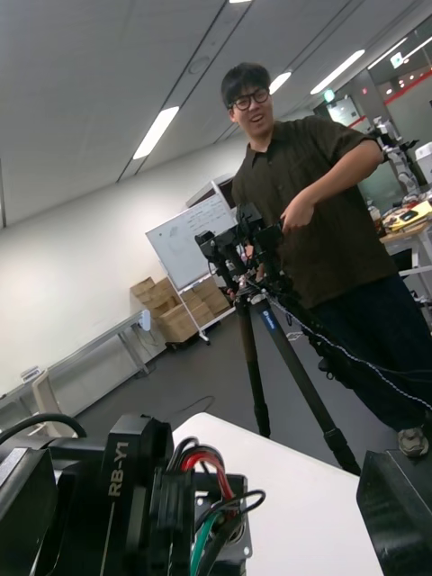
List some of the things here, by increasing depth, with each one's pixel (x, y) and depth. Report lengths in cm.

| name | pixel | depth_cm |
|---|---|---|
| black tripod | [334, 437] | 94.5 |
| gray sneaker | [413, 443] | 144.4 |
| beige chair | [44, 396] | 257.5 |
| whiteboard | [175, 247] | 463.1 |
| brown cardboard box | [175, 325] | 499.1 |
| brown cardboard box | [144, 285] | 521.9 |
| brown cardboard box | [165, 283] | 528.7 |

